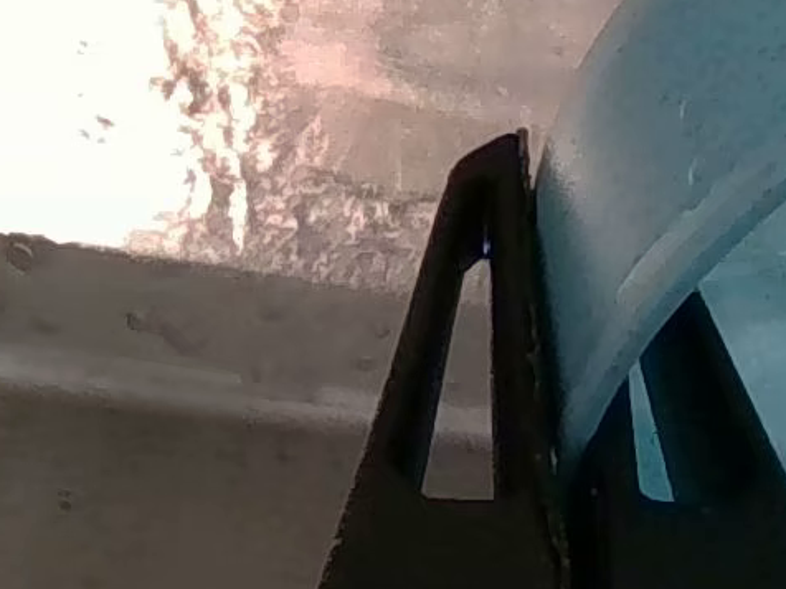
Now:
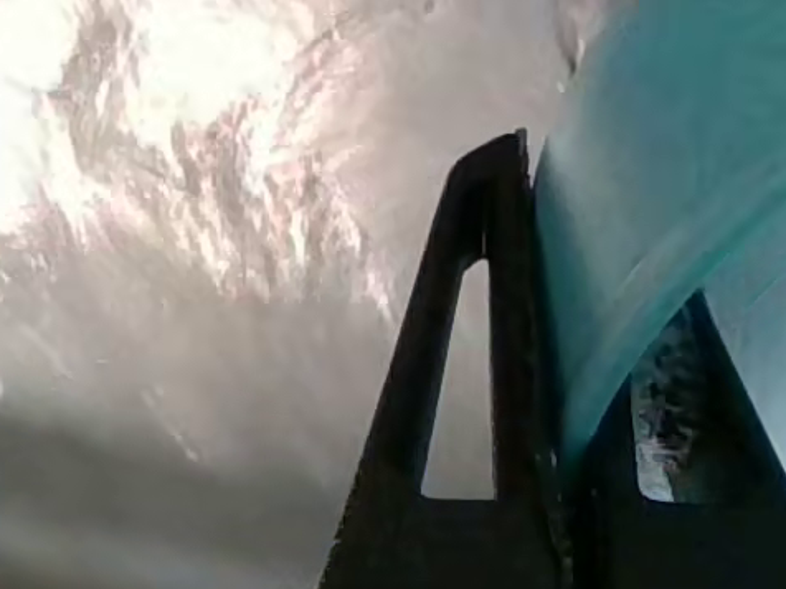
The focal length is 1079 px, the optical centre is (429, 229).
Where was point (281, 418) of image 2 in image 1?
[328, 225]
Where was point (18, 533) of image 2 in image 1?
[101, 379]
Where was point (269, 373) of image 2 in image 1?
[305, 180]
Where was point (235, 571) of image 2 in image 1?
[321, 394]
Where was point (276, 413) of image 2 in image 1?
[321, 221]
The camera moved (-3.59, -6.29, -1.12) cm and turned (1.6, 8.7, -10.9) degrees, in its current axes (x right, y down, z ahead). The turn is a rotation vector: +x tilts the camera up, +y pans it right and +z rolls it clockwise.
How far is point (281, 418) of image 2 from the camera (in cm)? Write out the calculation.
Match in image 1: (328, 225)
Lens distortion: small
Without the rotation = (328, 225) rotated by (-1.6, -8.7, 10.9) degrees = (160, 220)
Parallax in y = 220 - 418 = -198 px
Pixels from centre = 220 - 229 = -9 px
Depth = (focal length · move down - pixels from centre · move ahead) / parallax = (1079 · (-6.29) - (-9) · (-1.12)) / (-198) = (-6786.91 - 10.08) / (-198) = -6796.99 / (-198) = 34.3 cm
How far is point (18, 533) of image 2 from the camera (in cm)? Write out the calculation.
Match in image 1: (101, 379)
Lens distortion: small
Without the rotation = (101, 379) rotated by (-1.6, -8.7, 10.9) degrees = (-116, 335)
Parallax in y = 335 - 533 = -198 px
Pixels from centre = 335 - 229 = 106 px
Depth = (focal length · move down - pixels from centre · move ahead) / parallax = (1079 · (-6.29) - 106 · (-1.12)) / (-198) = (-6786.91 - (-118.72)) / (-198) = -6668.19 / (-198) = 33.7 cm
